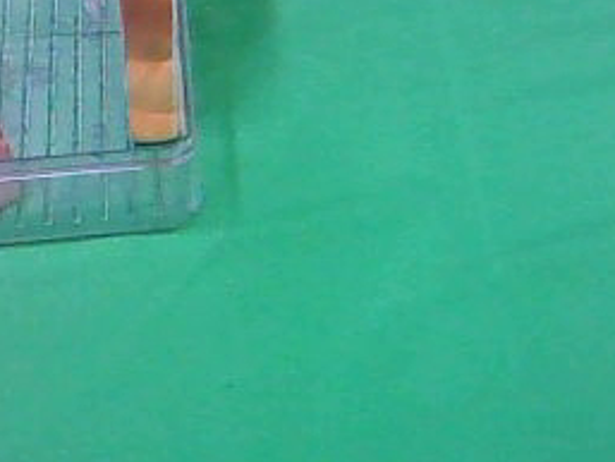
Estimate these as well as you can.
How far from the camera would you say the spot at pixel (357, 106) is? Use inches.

19.8 inches

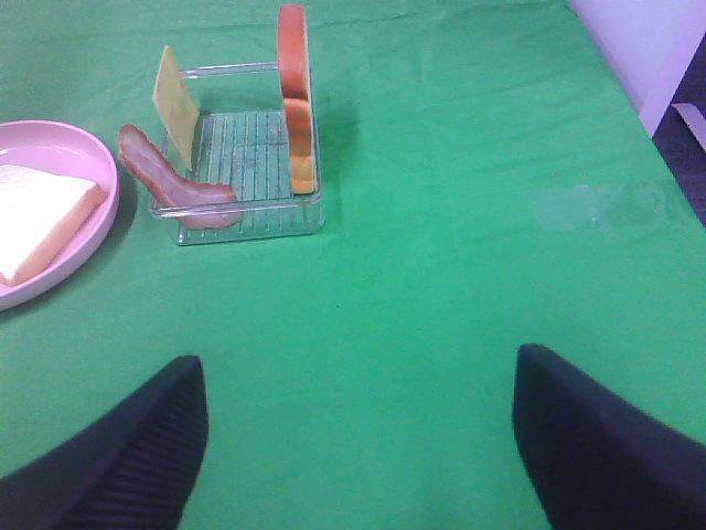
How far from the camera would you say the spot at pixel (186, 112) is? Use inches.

20.9 inches

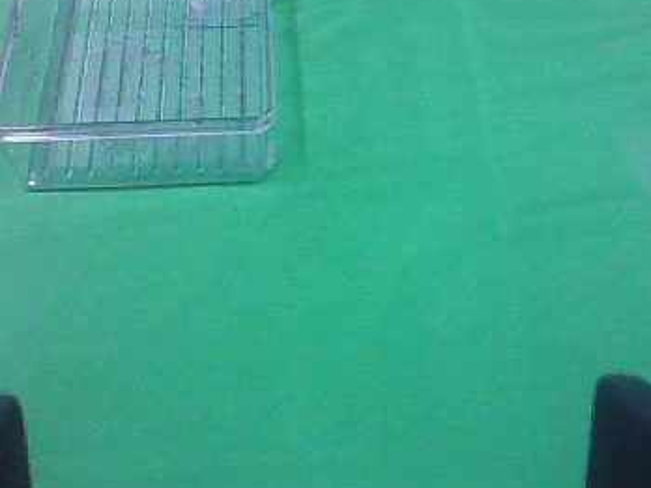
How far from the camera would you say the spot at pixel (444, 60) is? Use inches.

20.3 inches

